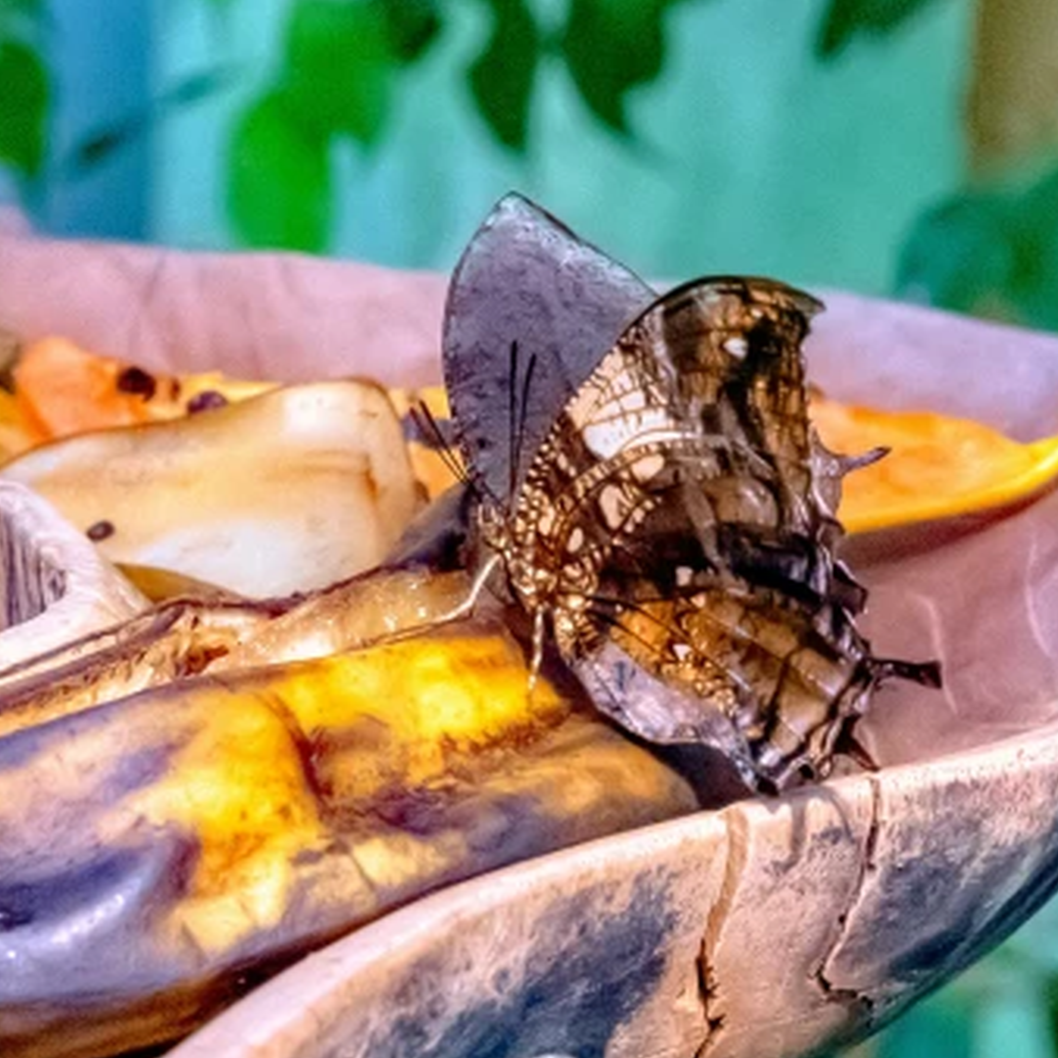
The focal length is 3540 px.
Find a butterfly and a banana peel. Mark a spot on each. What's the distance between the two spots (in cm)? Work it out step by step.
Butterfly: at (683, 527), depth: about 42.9 cm
Banana peel: at (51, 837), depth: about 42.2 cm
Gap in the image plane: about 8.5 cm
Depth gap = 42.9 - 42.2 = 0.7 cm
Total distance = sqrt(gap in the image plane^2 + depth gap^2) = sqrt(8.5^2 + 0.7^2) = 8.5 cm
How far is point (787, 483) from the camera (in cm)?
43.2
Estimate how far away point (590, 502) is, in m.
0.431
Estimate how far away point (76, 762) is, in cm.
42.6
